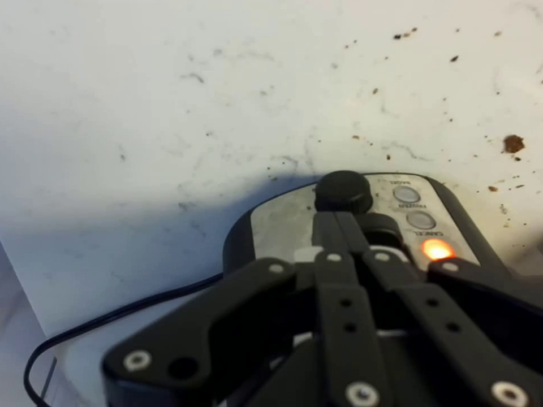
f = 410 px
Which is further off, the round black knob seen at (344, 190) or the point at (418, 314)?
Comparing the point at (418, 314) and the round black knob seen at (344, 190), the more distant object is the round black knob seen at (344, 190).
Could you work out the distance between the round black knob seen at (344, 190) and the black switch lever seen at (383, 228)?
The Euclidean distance from the round black knob seen at (344, 190) to the black switch lever seen at (383, 228) measures 2.6 cm.
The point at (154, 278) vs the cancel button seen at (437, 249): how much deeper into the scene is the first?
The front-to-back separation from the cancel button seen at (437, 249) back to the point at (154, 278) is 10.9 cm.
